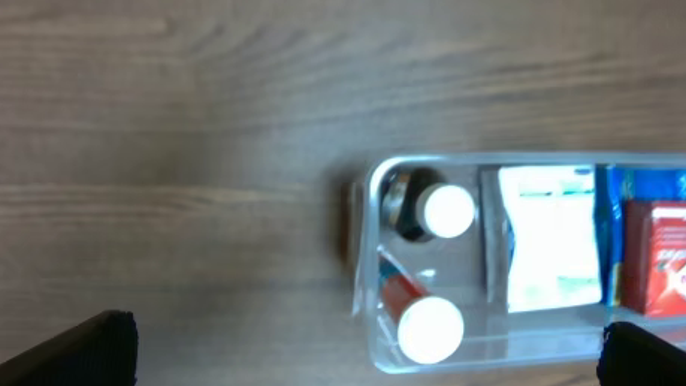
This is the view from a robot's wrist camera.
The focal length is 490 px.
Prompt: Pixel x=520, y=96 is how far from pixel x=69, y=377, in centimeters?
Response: About 39.0cm.

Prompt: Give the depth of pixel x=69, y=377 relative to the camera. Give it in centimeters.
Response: About 7.8cm.

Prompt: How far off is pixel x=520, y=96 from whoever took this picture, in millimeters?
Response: About 399mm.

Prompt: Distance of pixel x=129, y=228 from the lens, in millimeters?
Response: About 357mm.

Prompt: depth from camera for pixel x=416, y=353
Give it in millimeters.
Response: About 252mm.

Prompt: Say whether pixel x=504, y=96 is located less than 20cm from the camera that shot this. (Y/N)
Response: N.

